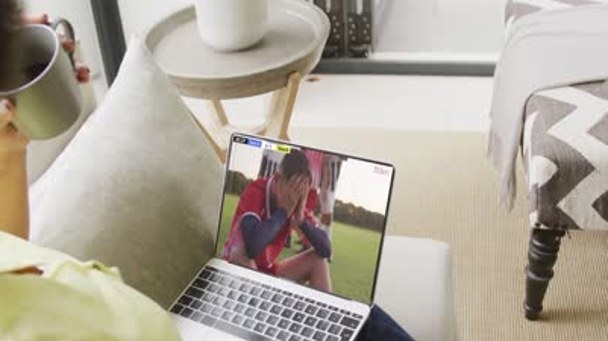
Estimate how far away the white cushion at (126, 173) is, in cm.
96.8
